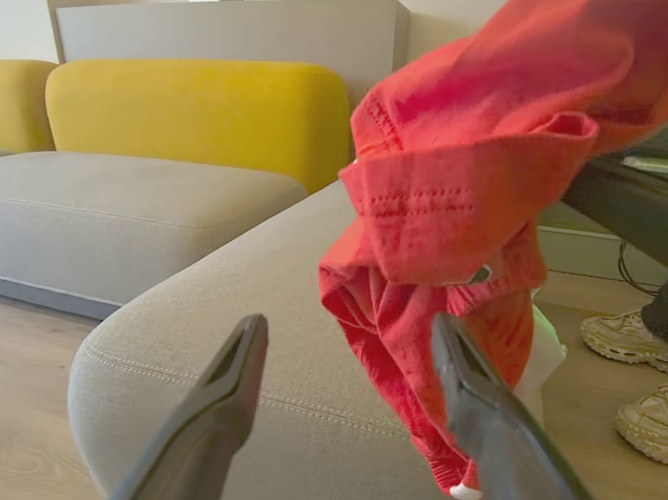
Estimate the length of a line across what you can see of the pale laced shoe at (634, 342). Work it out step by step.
Actual size ≈ 12.1 cm
Edges: (629, 363), (641, 318)
Size in the image = √((641 - 629)² + (363 - 318)²) = 47 px
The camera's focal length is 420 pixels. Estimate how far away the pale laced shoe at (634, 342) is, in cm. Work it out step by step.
Distance from the camera = focal length × actual size / size in the image = 420 × 12.1 / 47 = 108.1 cm
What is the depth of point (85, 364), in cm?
48.5
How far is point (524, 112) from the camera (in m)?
0.13
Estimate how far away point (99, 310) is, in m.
1.03
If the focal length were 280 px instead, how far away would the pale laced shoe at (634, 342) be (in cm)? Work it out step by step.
Distance from the camera = focal length × actual size / size in the image = 280 × 12.1 / 47 = 72.1 cm
